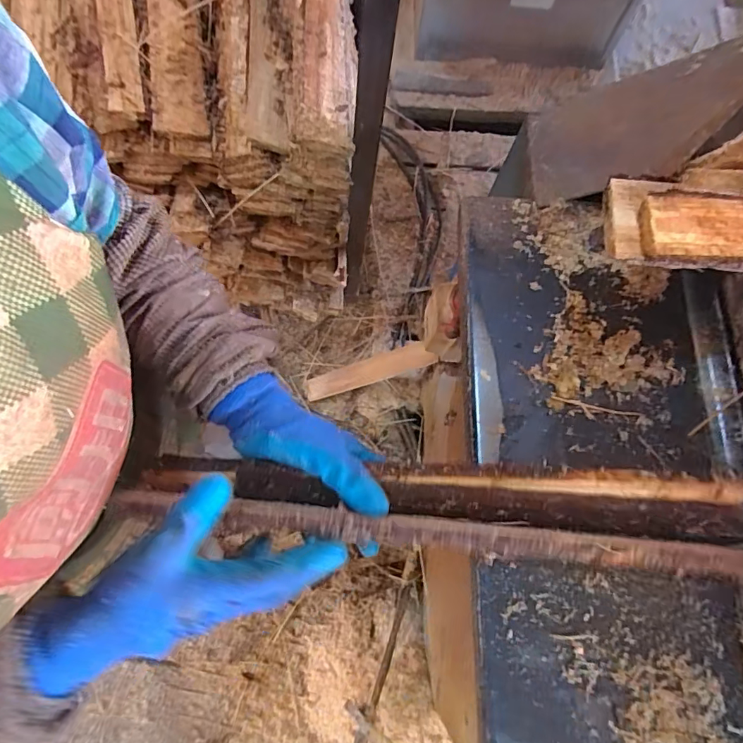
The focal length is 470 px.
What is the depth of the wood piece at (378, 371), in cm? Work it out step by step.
Opposite edges: (305, 395), (431, 352)
True size ≈ 31.9 cm
Size in the image = √((431 - 305)² + (395 - 352)²) = 133 px
Distance from the camera = focal length · true size / size in the image = 470 · 31.9 / 133 = 112.7 cm
